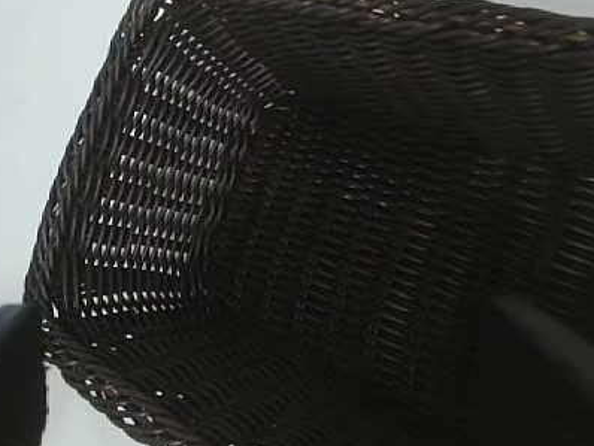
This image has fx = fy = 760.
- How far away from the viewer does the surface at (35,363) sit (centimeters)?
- The camera is 11.6 cm from the surface at (35,363).
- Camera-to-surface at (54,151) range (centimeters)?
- Its depth is about 49.6 cm.
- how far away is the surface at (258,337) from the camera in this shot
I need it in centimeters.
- I'd estimate 35.7 cm.
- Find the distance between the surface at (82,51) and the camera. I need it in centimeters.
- Looks like 51.1 cm.
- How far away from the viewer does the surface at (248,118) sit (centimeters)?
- The camera is 39.4 cm from the surface at (248,118).
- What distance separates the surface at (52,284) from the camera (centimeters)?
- 31.0 cm from the camera.
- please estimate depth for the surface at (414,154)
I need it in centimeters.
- Somewhere near 35.2 cm.
